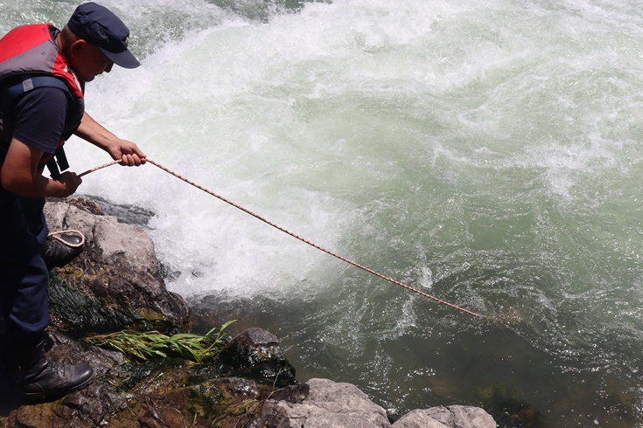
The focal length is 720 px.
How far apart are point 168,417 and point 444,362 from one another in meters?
2.07

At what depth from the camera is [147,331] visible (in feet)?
14.9

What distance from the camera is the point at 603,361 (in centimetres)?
521

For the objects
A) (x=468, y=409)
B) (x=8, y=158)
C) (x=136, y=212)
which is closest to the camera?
(x=8, y=158)

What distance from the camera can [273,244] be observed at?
6047mm

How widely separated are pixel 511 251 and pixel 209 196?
264 cm

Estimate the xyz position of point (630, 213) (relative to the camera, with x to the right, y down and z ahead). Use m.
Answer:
(2.72, 0.00, 6.44)

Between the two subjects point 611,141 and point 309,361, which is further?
point 611,141

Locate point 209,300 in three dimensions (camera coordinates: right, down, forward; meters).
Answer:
(-0.84, 0.65, 5.41)

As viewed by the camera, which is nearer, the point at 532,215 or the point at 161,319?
the point at 161,319

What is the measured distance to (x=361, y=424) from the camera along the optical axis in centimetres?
380

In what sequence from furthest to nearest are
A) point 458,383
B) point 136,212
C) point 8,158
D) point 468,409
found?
point 136,212, point 458,383, point 468,409, point 8,158

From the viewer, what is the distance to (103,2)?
346 inches

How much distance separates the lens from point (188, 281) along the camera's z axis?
18.3 ft

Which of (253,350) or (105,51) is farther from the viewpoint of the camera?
(253,350)

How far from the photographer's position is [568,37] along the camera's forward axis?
8.33m

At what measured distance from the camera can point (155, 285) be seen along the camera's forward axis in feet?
15.4

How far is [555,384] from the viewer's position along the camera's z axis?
503 centimetres

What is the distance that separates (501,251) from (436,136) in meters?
1.55

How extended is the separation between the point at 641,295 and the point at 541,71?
9.94 ft

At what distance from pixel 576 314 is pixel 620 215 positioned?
1335 mm

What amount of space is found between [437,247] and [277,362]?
2.13m

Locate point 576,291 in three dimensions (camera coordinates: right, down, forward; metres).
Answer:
(2.00, 0.61, 5.76)
